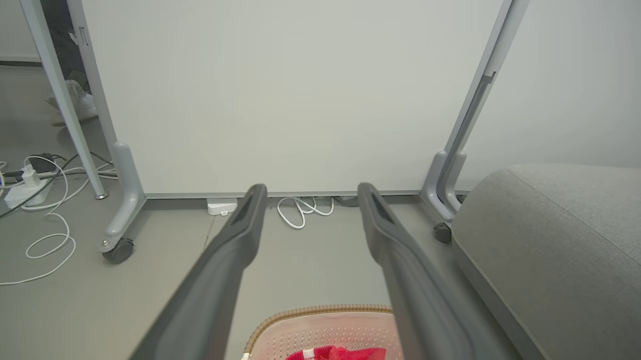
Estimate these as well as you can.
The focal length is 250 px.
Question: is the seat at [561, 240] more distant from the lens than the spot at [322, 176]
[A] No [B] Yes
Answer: [A] No

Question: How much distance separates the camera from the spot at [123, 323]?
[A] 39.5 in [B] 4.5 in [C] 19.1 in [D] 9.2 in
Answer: [C] 19.1 in

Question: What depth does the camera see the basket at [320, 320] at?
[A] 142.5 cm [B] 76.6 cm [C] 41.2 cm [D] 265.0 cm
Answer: [C] 41.2 cm

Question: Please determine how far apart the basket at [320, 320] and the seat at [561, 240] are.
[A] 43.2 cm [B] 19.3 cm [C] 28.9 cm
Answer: [A] 43.2 cm

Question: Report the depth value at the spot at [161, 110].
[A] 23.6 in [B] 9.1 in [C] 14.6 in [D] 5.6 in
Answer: [A] 23.6 in

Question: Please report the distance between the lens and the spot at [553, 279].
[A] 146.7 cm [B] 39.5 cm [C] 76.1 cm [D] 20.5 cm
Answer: [B] 39.5 cm

